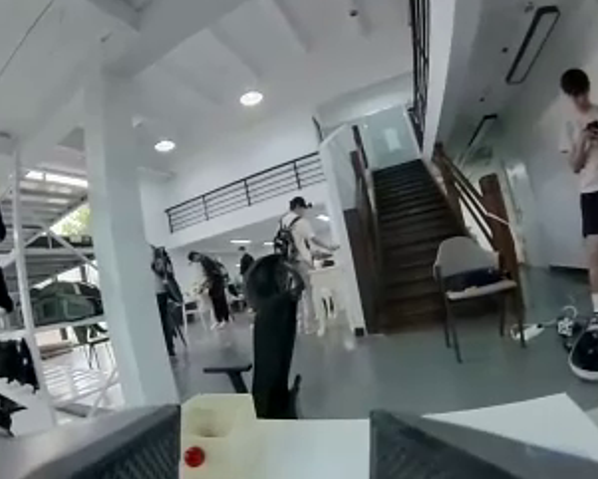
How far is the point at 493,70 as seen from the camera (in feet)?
9.68

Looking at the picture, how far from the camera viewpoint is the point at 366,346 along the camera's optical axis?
8.416ft

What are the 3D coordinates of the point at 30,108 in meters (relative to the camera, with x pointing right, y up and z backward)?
(-2.295, 1.206, -1.925)

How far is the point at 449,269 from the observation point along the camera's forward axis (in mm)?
1962

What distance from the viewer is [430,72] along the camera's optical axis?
3185mm

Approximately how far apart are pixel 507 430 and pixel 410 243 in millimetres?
3869

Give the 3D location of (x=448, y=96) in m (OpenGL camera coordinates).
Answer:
(1.682, 1.617, -3.074)

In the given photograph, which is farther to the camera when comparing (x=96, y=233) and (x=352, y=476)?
(x=96, y=233)

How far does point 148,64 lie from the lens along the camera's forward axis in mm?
1742

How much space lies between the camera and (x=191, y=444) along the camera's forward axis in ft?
1.20

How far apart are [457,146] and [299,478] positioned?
5.58 meters

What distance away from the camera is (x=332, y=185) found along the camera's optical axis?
3066 millimetres

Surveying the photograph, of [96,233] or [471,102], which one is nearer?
[96,233]

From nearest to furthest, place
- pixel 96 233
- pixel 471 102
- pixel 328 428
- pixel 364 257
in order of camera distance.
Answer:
pixel 328 428
pixel 96 233
pixel 364 257
pixel 471 102

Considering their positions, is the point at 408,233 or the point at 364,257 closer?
the point at 364,257

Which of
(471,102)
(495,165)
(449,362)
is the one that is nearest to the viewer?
(449,362)

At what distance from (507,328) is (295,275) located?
2.07 meters

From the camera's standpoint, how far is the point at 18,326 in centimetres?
126.8

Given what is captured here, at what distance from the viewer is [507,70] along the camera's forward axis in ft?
9.64

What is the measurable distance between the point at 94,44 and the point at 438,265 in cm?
288.8

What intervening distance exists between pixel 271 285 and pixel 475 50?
10.893 feet

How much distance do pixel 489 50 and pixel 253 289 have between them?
11.410 ft

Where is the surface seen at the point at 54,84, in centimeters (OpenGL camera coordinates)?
(-191.4, 129.4, -181.7)
